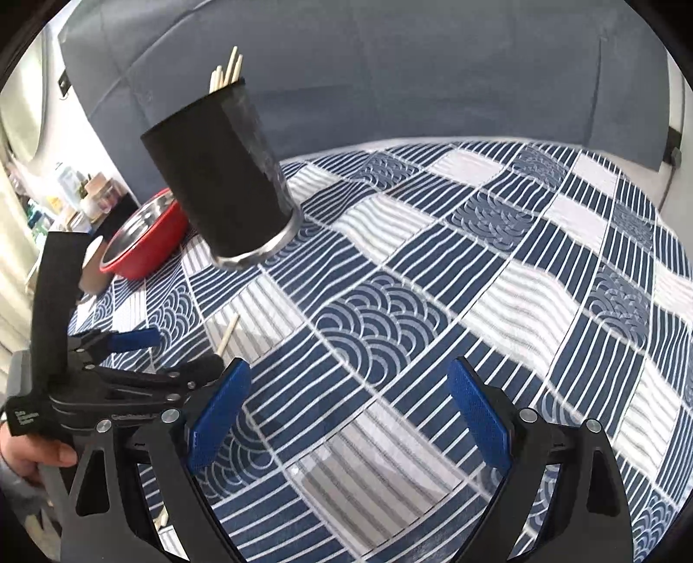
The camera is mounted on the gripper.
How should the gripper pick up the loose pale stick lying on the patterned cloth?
Pinch it gently near the middle
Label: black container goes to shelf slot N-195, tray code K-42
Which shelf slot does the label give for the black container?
Slot N-195
Of the two, the spot at pixel (x=572, y=326) and the spot at pixel (x=474, y=457), which one is farther back? Use a full sentence.
Of the two, the spot at pixel (x=572, y=326) and the spot at pixel (x=474, y=457), the farther is the spot at pixel (x=572, y=326).
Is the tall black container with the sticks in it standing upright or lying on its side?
Upright
Depth-wise, the spot at pixel (x=208, y=106) or the spot at (x=390, y=65): which comes first? Use a full sentence.
Of the spot at pixel (x=208, y=106) and the spot at (x=390, y=65), the shallower in depth is the spot at pixel (x=208, y=106).
How much distance separates the camera from the spot at pixel (x=350, y=419)? Use a full sentence.
In this image, the depth of the spot at pixel (x=350, y=419) is roughly 0.143 meters.
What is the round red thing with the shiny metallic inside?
Bowl
What's the z-distance of the spot at pixel (x=379, y=355) from the camera? Use a full sentence.
The image puts the spot at pixel (x=379, y=355) at a depth of 0.165 meters.
